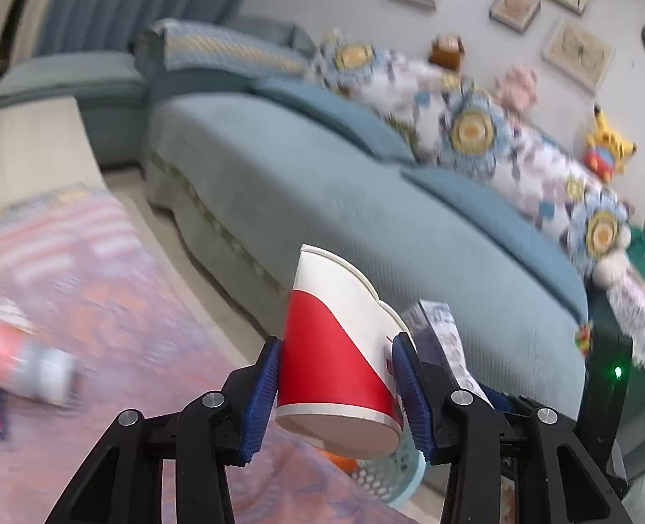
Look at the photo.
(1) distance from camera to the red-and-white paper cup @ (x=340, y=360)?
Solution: It's about 0.097m away.
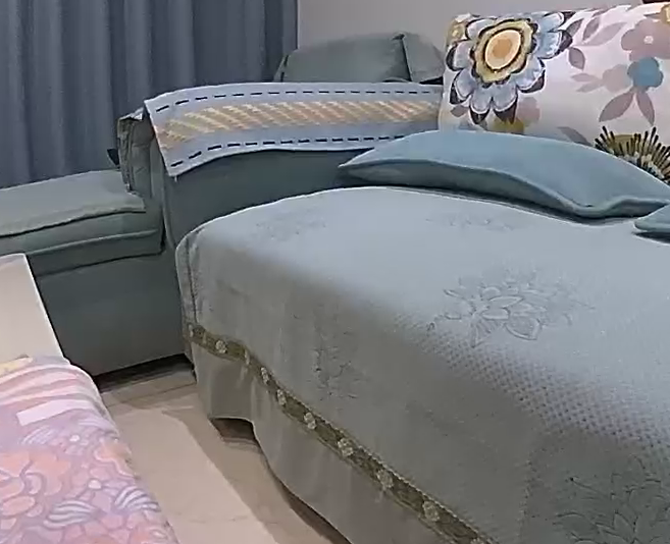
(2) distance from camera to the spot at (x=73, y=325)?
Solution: It's about 1.325m away.
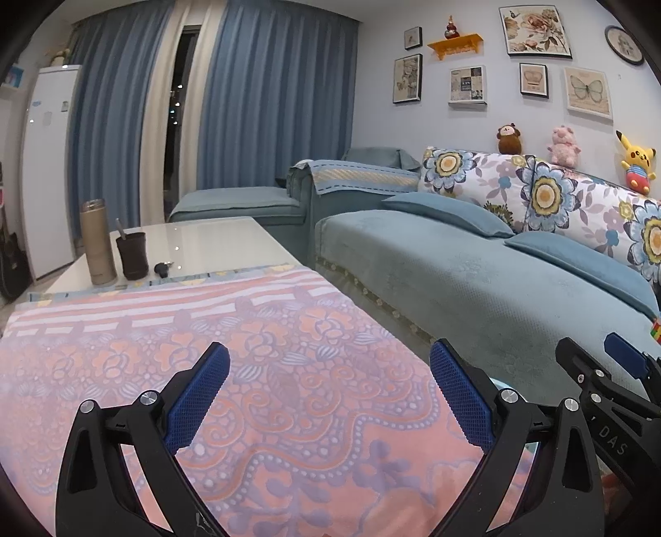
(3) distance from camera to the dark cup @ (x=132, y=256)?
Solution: It's about 0.423m away.
